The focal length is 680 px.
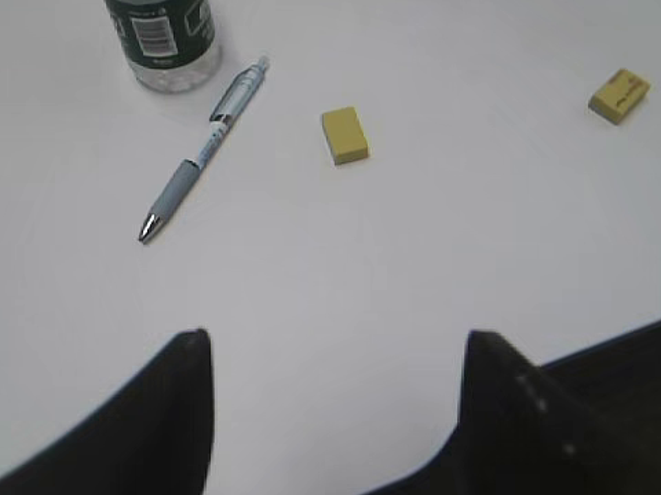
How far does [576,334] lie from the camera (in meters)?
0.354

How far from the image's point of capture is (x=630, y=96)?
1.340ft

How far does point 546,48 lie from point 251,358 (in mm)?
277

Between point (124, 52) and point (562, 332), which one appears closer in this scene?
point (562, 332)

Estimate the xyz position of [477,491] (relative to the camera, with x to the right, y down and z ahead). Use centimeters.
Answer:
(2.3, 3.9, 11.2)

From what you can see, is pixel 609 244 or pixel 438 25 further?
pixel 438 25

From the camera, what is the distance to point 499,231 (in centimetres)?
38.1

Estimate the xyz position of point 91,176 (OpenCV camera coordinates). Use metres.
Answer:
(-0.142, -0.042, 0.400)

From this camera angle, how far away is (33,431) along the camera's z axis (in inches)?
13.14

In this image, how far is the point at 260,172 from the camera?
401mm

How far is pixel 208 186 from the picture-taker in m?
0.397

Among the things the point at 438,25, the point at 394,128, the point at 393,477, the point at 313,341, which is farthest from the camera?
the point at 438,25

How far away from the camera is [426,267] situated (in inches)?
14.62

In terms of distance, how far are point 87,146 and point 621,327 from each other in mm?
320

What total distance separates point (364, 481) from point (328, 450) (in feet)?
0.070

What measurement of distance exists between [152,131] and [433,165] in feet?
0.570

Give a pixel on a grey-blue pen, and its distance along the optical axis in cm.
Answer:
(207,151), 40.2 cm

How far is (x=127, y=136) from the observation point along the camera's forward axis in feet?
1.355
